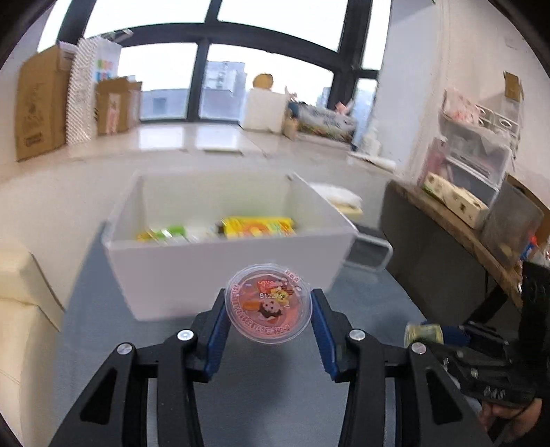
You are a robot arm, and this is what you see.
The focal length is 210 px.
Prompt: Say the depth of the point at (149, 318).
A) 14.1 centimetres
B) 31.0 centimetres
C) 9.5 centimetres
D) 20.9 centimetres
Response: D) 20.9 centimetres

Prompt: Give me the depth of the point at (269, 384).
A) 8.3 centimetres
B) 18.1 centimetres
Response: B) 18.1 centimetres

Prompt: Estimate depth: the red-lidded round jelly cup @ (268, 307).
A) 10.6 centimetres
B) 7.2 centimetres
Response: A) 10.6 centimetres

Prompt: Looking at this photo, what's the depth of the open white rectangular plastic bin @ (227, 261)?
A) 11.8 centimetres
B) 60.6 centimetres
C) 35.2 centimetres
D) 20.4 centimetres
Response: D) 20.4 centimetres

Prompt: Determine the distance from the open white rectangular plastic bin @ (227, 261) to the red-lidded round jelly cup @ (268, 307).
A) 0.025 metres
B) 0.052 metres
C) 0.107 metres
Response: C) 0.107 metres

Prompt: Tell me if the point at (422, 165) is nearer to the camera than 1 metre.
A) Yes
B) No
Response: A) Yes

